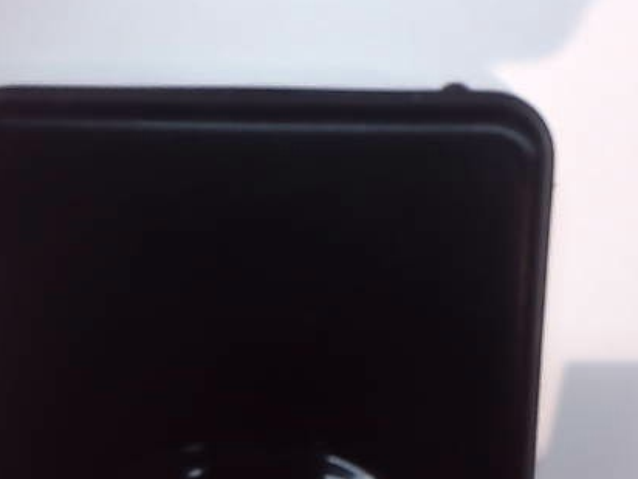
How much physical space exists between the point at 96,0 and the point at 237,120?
3.0cm

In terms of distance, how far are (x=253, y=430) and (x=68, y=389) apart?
0.022 meters

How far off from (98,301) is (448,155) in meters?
0.043

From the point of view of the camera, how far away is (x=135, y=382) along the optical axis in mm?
82

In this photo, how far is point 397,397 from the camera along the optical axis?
0.080 m

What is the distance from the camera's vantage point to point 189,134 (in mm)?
78

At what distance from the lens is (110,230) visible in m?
0.080

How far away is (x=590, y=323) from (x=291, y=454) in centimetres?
4.8

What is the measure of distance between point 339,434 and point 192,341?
0.066 feet

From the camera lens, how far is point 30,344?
83 millimetres

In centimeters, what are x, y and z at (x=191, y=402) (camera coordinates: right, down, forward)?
(-1.5, 1.9, 8.1)

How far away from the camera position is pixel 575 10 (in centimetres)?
9.2

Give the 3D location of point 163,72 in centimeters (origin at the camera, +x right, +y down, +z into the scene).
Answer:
(-2.0, -2.2, 9.4)

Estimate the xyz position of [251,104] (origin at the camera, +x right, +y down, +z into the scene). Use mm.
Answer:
(-8, -15, 79)

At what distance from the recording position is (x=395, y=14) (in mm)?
92

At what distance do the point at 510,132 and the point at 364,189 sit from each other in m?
0.017

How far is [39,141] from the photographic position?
0.079m

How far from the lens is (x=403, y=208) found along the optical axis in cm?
7.8
